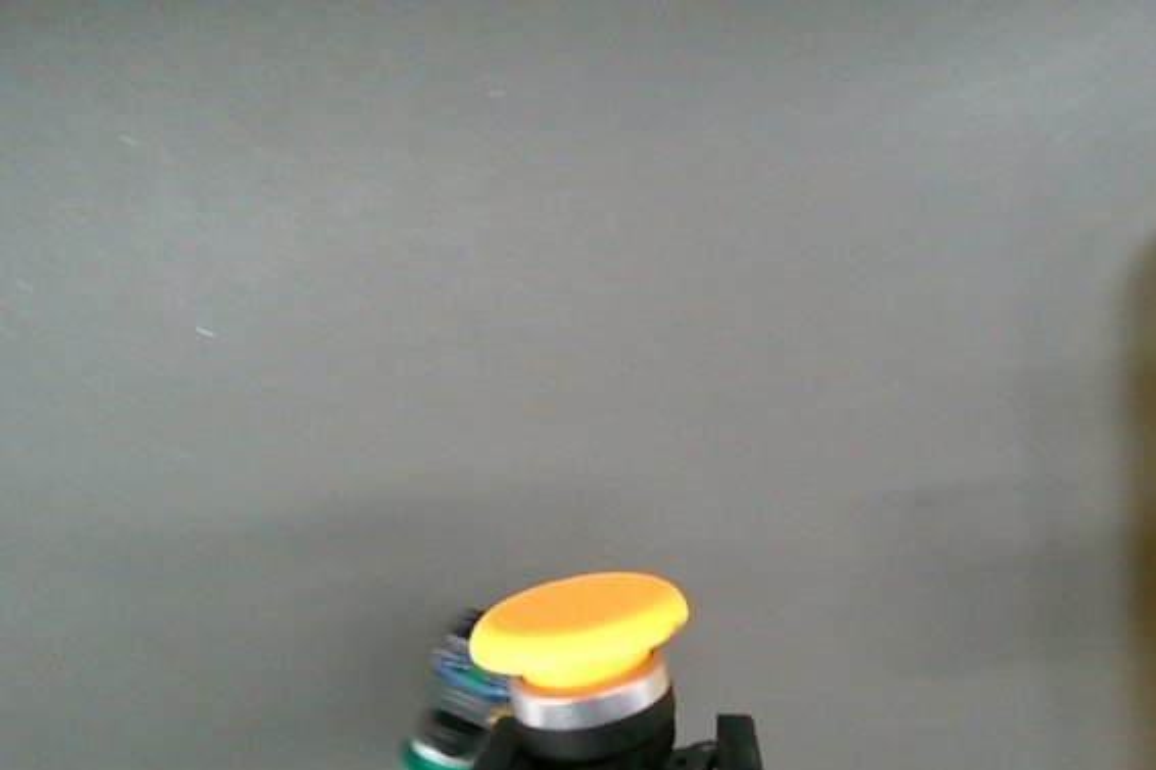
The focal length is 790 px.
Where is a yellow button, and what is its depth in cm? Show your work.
Pixel: (564, 634)
Endpoints: (473, 653), (687, 610)
Span in the image = √((687 − 473)² + (653 − 610)²) = 218 px
Real span ≈ 4.0 cm
Depth = focal length × real span / span in the image = 790 × 4.0 / 218 = 14.5 cm
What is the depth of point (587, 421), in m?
0.348
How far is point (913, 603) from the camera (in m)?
0.359
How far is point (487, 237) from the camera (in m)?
0.331
